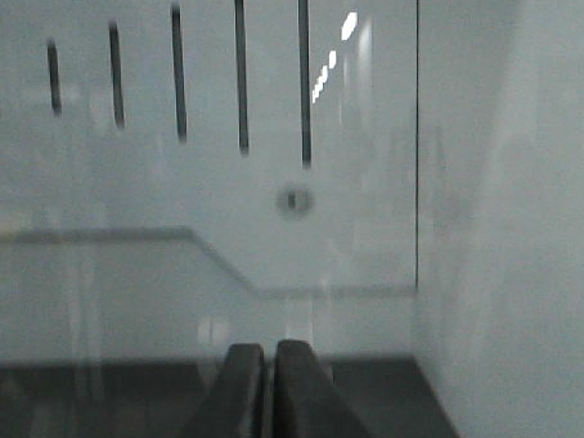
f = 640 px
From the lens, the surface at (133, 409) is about 90.1 cm away.
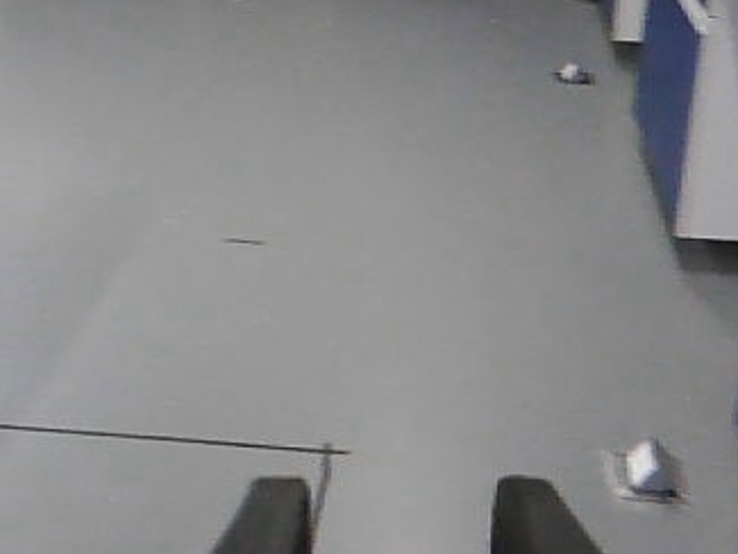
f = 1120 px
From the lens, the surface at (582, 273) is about 228.7 cm away.
